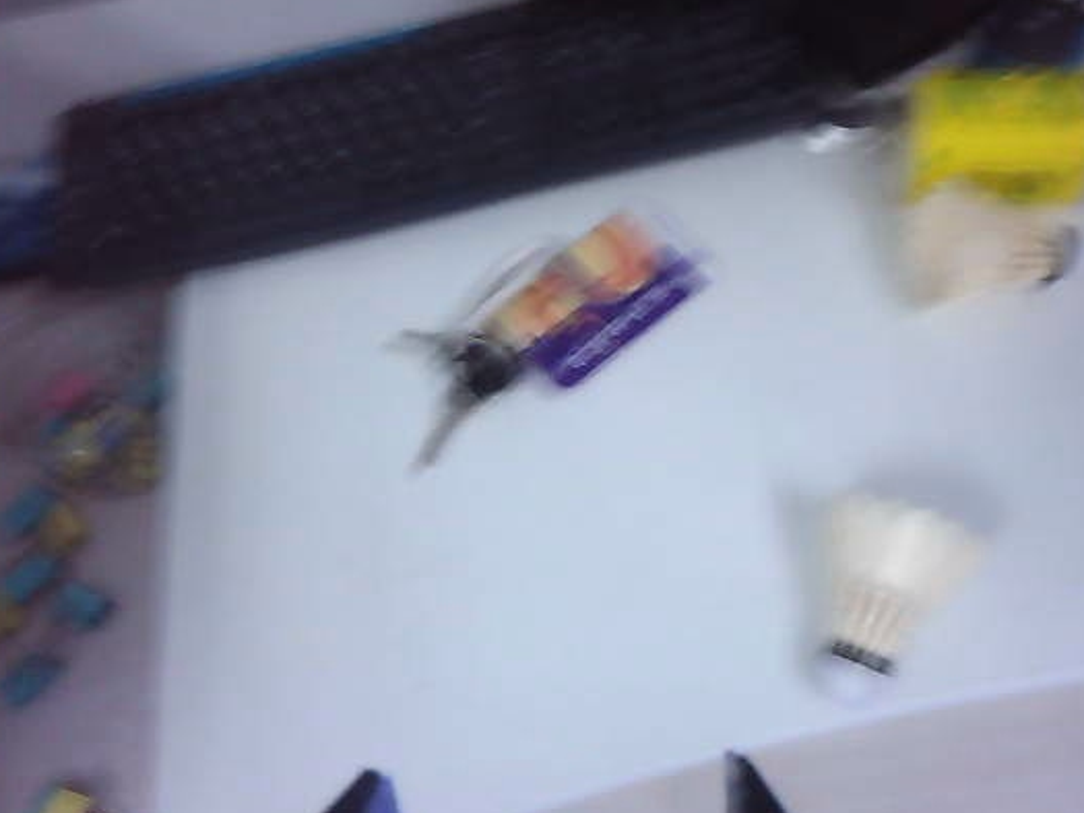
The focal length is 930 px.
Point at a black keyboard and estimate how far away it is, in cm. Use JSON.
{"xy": [277, 155], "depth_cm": 54.5}
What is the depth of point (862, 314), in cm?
48.5
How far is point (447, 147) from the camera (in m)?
0.532
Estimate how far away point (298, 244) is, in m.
0.529
